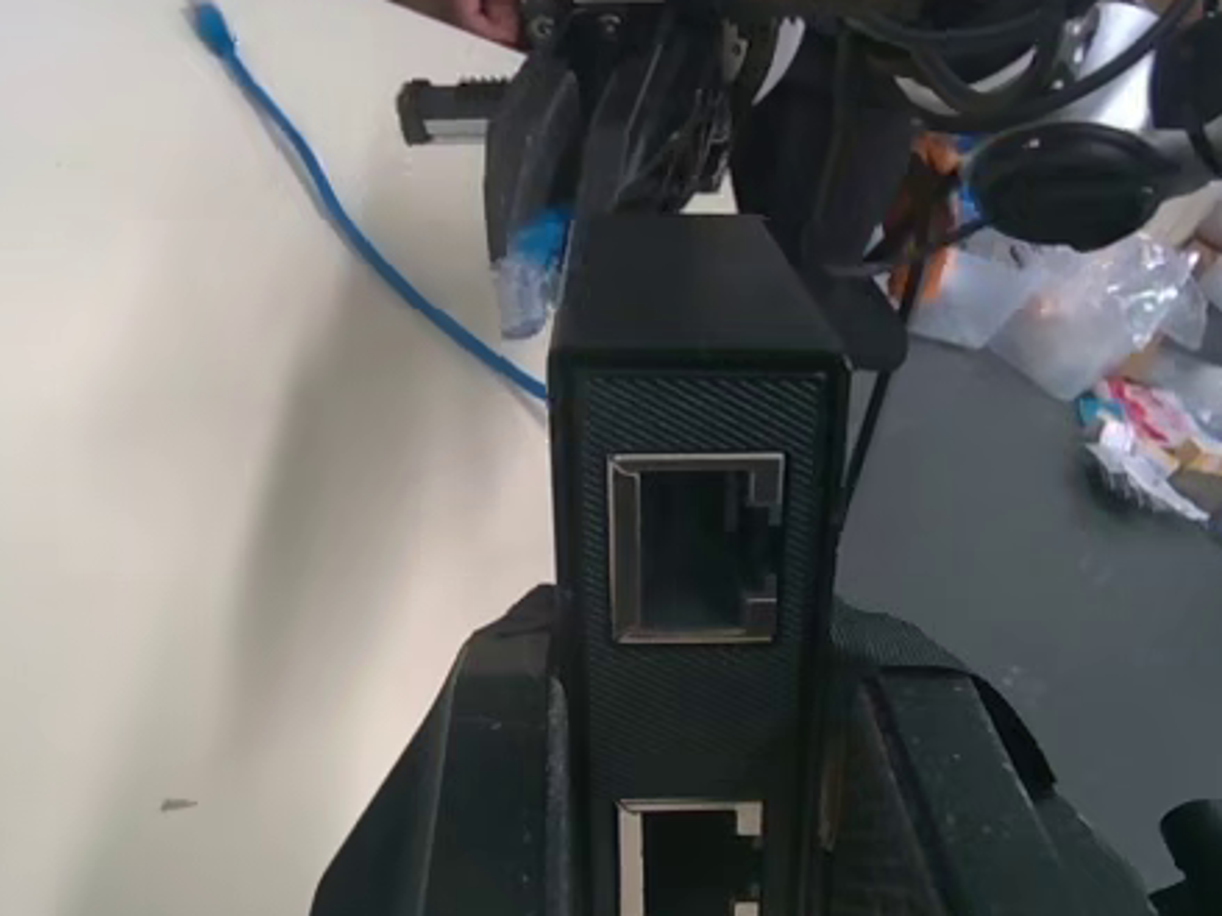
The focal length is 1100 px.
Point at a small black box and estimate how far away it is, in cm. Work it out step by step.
Position in the image: (697, 377)
Endpoints: (563, 604), (828, 604)
Size in pixels = 828 − 563 = 265 px
Physical size ≈ 1.9 cm
Distance from the camera = focal length × physical size ÷ size in pixels = 1100 × 1.9 ÷ 265 = 7.9 cm
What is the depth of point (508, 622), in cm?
8.6
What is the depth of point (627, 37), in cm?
20.8
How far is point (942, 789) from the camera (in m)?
0.065
